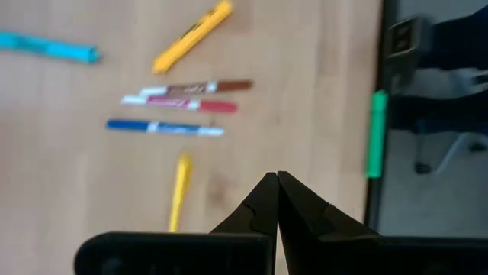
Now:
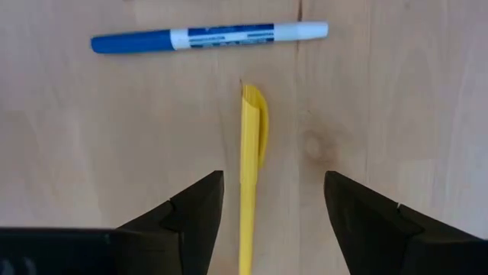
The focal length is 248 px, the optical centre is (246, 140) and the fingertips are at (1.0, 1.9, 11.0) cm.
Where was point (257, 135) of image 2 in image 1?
[184, 179]
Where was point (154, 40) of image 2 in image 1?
[138, 126]
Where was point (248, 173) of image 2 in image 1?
[177, 198]
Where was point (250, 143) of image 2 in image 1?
[180, 183]
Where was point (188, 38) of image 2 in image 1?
[157, 128]
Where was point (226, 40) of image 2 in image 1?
[176, 131]
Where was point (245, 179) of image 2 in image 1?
[175, 201]
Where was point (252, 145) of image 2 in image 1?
[181, 184]
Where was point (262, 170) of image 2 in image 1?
[185, 198]
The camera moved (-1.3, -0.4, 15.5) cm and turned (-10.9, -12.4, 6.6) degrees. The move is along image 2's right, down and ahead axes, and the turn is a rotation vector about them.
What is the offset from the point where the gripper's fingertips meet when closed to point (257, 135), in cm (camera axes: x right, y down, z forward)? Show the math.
Match in image 1: (184, 179)
Lens distortion: small
Without the rotation = (184, 179) rotated by (10.9, 12.4, -6.6) degrees = (241, 135)
Shift in x = 241 - 257 = -16 px
Pixels from centre = 241 - 246 = -5 px
Depth = (focal length * move right - pixels from centre * move ahead) / shift = (248 * (-1.3) - (-5) * 15.5) / (-16) = (-322.4 - (-77.5)) / (-16) = -244.9 / (-16) = 15.3 cm
Right of the camera = (x - centre x) * depth / focal length = (257 - 246) * 15.3 / 248 = 0.7 cm
Down from the camera = (y - centre y) * depth / focal length = (135 - 140) * 15.3 / 248 = -0.3 cm
Offset = (right, down, depth) - fingertips = (0.7, -0.3, 15.3) - (1.0, 1.9, 11.0) = (-0.3, -2.2, 4.3) cm
Between the fingers? no
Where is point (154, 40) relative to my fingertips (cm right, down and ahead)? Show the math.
Match in image 1: (138, 126)
Lens distortion: small
Without the rotation = (138, 126) rotated by (10.9, 12.4, -6.6) degrees = (192, 89)
Shift in y = 89 - 40 = 49 px
Pixels from centre = 89 - 140 = -51 px
Depth = (focal length * move down - pixels from centre * move ahead) / shift = (248 * (-0.4) - (-51) * 15.5) / 49 = (-99.2 - (-790.5)) / 49 = 691.3 / 49 = 14.1 cm
Right of the camera = (x - centre x) * depth / focal length = (154 - 246) * 14.1 / 248 = -5.2 cm
Down from the camera = (y - centre y) * depth / focal length = (40 - 140) * 14.1 / 248 = -5.7 cm
Offset = (right, down, depth) - fingertips = (-5.2, -5.7, 14.1) - (1.0, 1.9, 11.0) = (-6.2, -7.6, 3.1) cm
Between the fingers? no
